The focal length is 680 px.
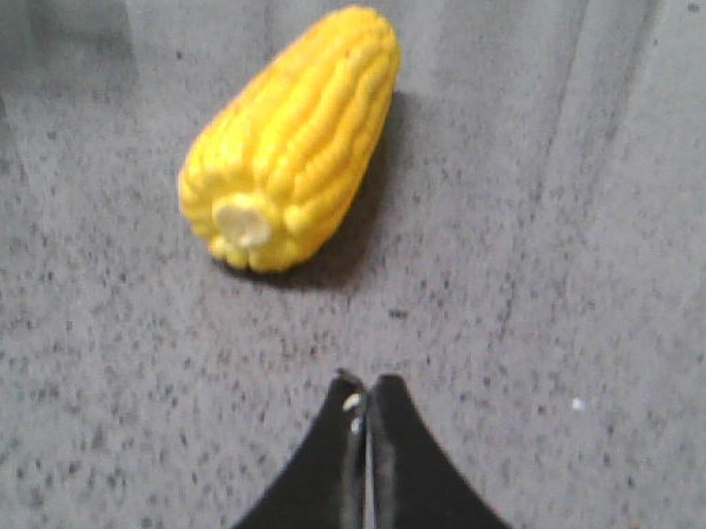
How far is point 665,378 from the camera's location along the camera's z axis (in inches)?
7.68

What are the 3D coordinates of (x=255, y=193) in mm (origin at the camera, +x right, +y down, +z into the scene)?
(-28, -20, 194)

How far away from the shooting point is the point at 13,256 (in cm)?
21.7

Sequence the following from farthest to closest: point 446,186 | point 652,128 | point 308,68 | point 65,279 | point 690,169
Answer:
point 652,128 → point 690,169 → point 446,186 → point 308,68 → point 65,279

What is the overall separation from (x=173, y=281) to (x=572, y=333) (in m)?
0.124

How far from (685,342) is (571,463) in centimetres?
6.6

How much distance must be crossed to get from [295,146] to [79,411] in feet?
0.301

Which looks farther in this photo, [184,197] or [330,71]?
[330,71]

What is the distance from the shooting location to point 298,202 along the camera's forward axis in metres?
0.196

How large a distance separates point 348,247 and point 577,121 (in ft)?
0.530

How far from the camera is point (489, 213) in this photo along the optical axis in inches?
10.10

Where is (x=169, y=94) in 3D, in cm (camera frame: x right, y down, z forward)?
(-8.6, -8.0, 31.9)

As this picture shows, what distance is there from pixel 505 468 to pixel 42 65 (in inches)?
11.45

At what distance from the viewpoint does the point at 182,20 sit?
400 millimetres

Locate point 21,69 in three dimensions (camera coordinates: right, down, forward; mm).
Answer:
(-158, -93, 327)

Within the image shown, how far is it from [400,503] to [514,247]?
174 millimetres

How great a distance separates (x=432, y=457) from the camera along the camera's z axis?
0.088 m

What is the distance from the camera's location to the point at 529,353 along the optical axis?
7.83 inches

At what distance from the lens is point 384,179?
0.271 metres

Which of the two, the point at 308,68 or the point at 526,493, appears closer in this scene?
the point at 526,493

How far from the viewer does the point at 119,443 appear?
0.166 metres

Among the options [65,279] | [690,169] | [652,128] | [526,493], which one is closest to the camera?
[526,493]

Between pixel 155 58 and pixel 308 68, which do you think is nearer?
pixel 308 68
